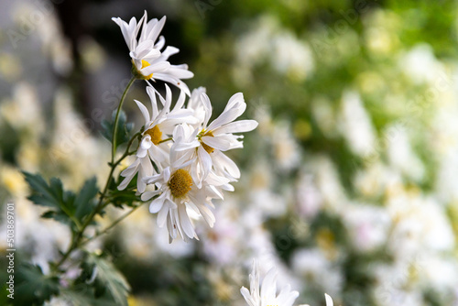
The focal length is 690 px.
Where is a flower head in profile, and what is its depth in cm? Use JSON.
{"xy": [155, 136], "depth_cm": 31.7}
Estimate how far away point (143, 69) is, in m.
0.32
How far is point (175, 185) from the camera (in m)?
0.32
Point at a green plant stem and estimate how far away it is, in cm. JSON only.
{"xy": [108, 180], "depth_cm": 33.3}
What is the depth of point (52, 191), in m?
0.36
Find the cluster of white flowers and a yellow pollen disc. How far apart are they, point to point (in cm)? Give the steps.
Cluster of white flowers: at (179, 137), depth ≈ 30.1 cm
Yellow pollen disc: at (179, 183), depth ≈ 31.4 cm
Offset across the image ≈ 2.0 cm
Depth offset = 31.4 - 30.1 = 1.3 cm
Straight-line distance = √(offset across the image² + depth offset²) = √(2.0² + 1.3²) = 2.4 cm
